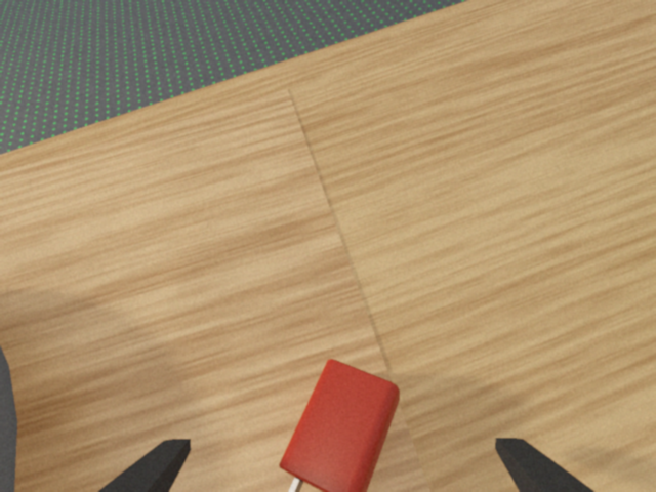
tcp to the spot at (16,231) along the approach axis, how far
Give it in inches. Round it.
4 in.

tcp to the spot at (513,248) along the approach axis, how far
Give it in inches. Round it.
2 in.

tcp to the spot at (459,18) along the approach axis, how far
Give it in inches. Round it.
7 in.

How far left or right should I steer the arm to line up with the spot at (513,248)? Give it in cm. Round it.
Right 7 cm.

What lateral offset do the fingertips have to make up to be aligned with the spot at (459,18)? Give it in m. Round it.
Right 0.08 m.

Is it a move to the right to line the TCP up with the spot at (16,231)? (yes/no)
No.

